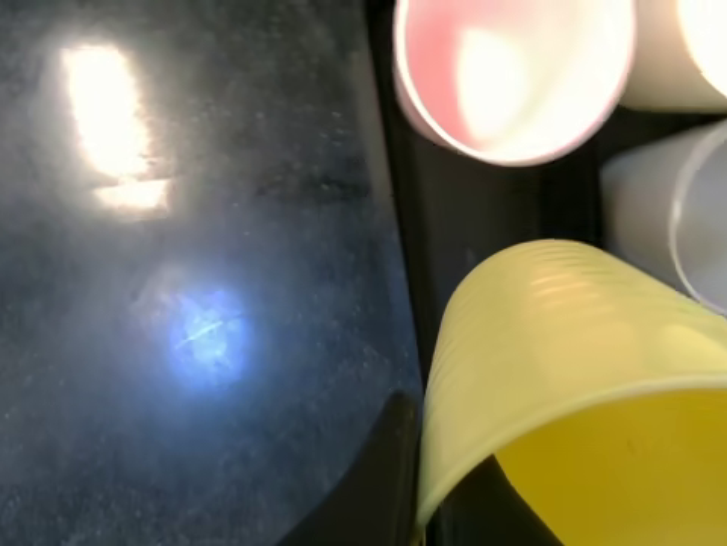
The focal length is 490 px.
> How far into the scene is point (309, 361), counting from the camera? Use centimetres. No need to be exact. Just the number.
25
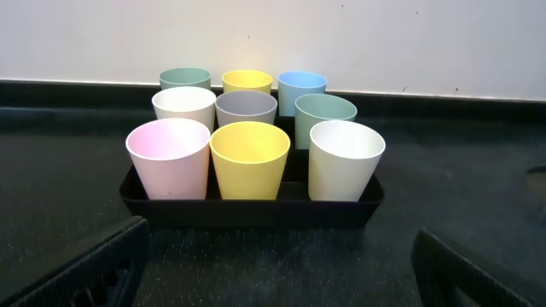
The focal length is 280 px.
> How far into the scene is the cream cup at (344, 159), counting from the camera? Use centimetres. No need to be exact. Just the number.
25
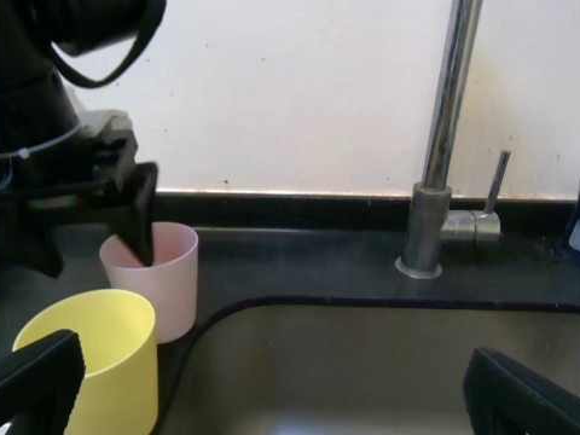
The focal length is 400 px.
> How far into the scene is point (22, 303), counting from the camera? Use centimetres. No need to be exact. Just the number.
36
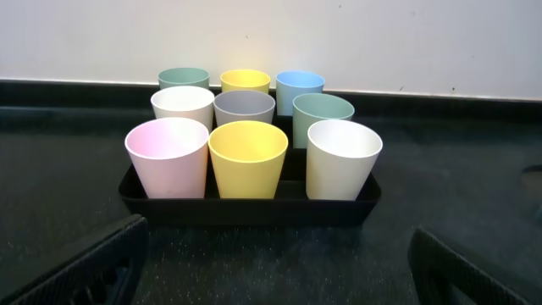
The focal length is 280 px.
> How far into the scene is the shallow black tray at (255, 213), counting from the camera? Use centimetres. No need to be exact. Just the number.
27
